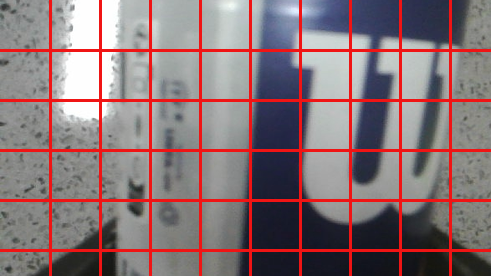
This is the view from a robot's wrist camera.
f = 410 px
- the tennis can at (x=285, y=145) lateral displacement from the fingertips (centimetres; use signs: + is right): 0.1
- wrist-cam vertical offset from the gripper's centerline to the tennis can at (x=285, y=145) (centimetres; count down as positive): -4.5
